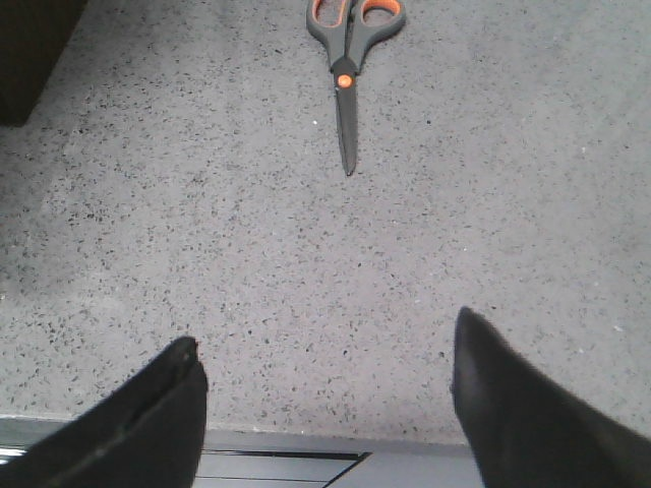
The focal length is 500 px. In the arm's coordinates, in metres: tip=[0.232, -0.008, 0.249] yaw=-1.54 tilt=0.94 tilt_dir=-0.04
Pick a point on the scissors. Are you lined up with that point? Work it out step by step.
Scissors: at (347, 40)
Spot straight below the gripper: (305, 467)
Gap right in the image ≈ 0.029 m
Gap up in the image ≈ 0.304 m
Image right, in the arm's axes = (cos(yaw), sin(yaw)) = (cos(-1.54), sin(-1.54)) = (0.031, -1.000)
Image up, in the arm's axes = (-sin(yaw), cos(yaw)) = (1.000, 0.031)
Move = gap right × image right + gap up × image up = 0.029 × (0.031, -1.000) + 0.304 × (1.000, 0.031) = (0.305, -0.020) m
Target = tip + move = (0.232, -0.008) + (0.305, -0.020) = (0.537, -0.028) m
Length of the move = √(0.305² + (-0.020)²) = 0.306 m
Lined up (within 0.02 m)? 0.306 ≥ 0.02, so no
